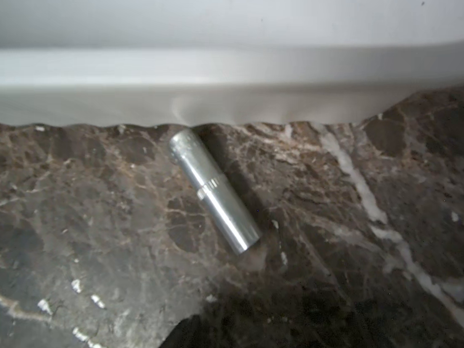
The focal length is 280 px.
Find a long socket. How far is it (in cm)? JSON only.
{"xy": [215, 192], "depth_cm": 10.1}
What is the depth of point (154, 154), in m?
0.110
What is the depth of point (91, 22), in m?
0.113
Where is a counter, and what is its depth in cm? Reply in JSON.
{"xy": [3, 214], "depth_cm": 10.7}
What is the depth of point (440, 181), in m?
0.109
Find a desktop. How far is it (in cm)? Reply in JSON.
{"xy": [47, 236], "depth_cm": 10.7}
